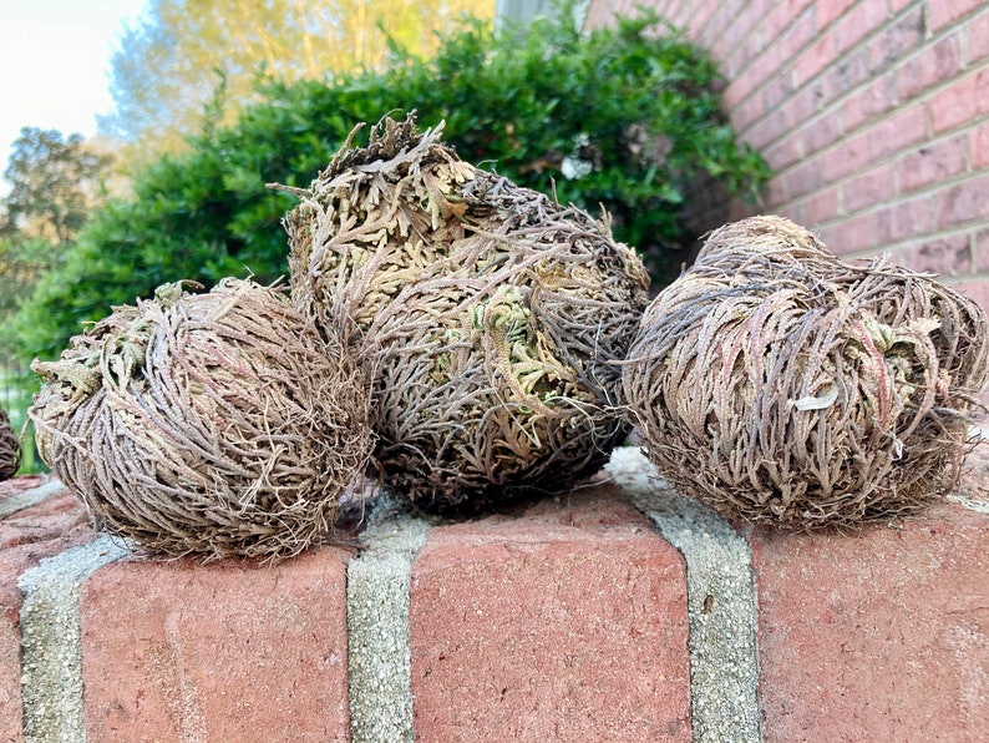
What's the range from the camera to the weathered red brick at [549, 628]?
around 20.3 centimeters

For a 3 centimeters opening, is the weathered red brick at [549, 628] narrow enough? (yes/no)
no

